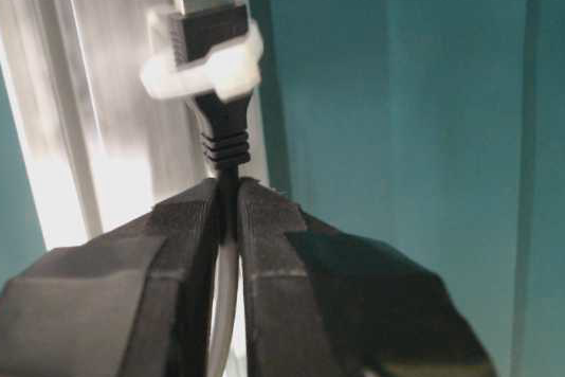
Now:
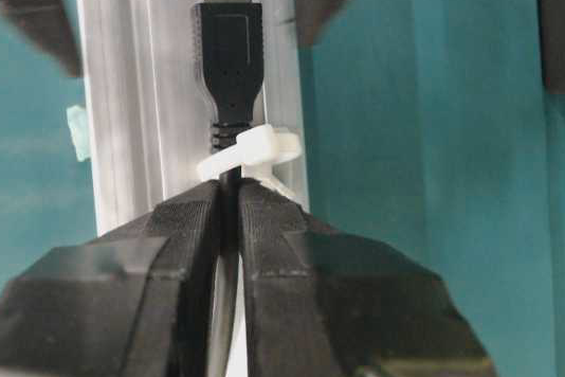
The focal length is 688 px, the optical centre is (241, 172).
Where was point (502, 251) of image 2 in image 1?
[469, 113]
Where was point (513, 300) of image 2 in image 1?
[478, 161]
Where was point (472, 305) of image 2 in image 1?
[435, 170]
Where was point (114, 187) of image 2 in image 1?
[32, 89]
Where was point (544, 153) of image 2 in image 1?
[524, 2]
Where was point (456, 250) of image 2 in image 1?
[421, 115]
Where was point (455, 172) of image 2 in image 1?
[424, 30]
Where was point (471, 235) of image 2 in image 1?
[438, 98]
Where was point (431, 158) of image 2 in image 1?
[397, 16]
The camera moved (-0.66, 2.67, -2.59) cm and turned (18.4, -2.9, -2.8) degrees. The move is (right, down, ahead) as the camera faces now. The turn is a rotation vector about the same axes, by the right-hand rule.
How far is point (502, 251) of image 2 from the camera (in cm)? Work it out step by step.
Same point in image 1: (469, 113)
Lens distortion: small
Corrected for the turn = (469, 113) rotated by (-18.4, 2.9, 2.8) degrees = (513, 351)
Parallax in y = 351 − 251 = 100 px
Pixels from centre = 351 − 172 = 179 px
Depth = (focal length × move down − pixels from centre × move ahead) ÷ parallax = (688 × 2.67 − 179 × (-2.59)) ÷ 100 = (1836.96 − (-463.61)) ÷ 100 = 2300.57 ÷ 100 = 23.0 cm
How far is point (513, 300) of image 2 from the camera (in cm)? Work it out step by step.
Same point in image 1: (478, 161)
Lens distortion: small
Corrected for the turn = (478, 161) rotated by (-18.4, 2.9, 2.8) degrees = (526, 404)
Parallax in y = 404 − 300 = 104 px
Pixels from centre = 404 − 172 = 232 px
Depth = (focal length × move down − pixels from centre × move ahead) ÷ parallax = (688 × 2.67 − 232 × (-2.59)) ÷ 104 = (1836.96 − (-600.88)) ÷ 104 = 2437.84 ÷ 104 = 23.4 cm
